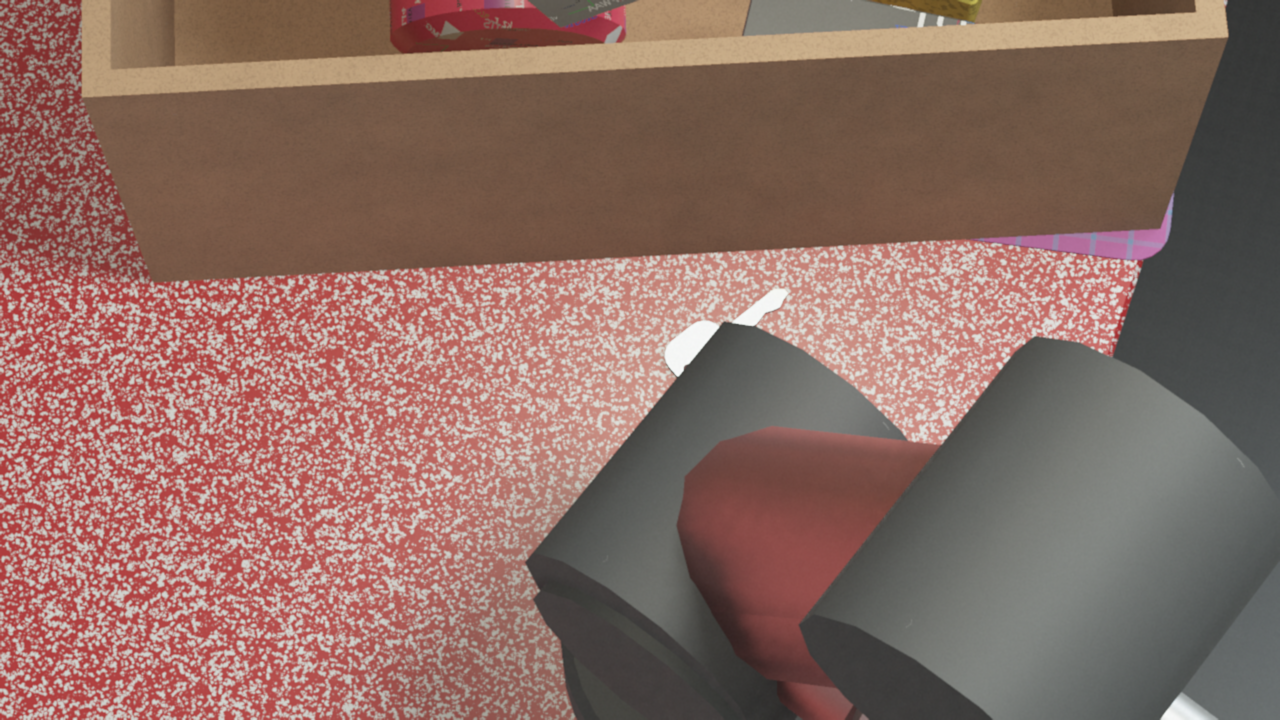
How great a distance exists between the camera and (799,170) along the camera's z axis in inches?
49.22

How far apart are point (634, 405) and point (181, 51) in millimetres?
225

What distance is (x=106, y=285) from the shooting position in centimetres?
131.9

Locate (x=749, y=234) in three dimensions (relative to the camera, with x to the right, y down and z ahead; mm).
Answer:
(41, -47, 1305)

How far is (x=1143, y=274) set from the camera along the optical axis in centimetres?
218.9

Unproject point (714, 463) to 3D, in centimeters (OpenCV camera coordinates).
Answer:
(2.3, 3.2, 109.9)

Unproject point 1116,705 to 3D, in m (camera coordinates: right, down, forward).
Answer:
(0.125, 0.091, 0.919)

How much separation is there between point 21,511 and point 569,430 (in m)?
0.204

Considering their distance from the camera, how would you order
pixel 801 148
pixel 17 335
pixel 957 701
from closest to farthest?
pixel 957 701
pixel 801 148
pixel 17 335

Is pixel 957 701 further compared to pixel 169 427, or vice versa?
pixel 169 427

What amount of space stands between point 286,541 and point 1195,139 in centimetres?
107.1

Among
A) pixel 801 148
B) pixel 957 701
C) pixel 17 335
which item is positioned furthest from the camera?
pixel 17 335

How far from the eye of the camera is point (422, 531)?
1.286 metres

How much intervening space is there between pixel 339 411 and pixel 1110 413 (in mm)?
442

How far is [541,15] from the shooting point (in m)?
1.253

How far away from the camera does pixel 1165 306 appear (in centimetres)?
218.1

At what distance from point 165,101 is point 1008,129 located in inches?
11.53

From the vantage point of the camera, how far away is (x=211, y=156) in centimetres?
121.0

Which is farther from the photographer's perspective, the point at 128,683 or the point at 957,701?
the point at 128,683

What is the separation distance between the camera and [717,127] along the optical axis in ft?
3.971

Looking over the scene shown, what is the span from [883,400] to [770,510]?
26.4 centimetres

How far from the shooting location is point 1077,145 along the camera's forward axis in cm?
124.3
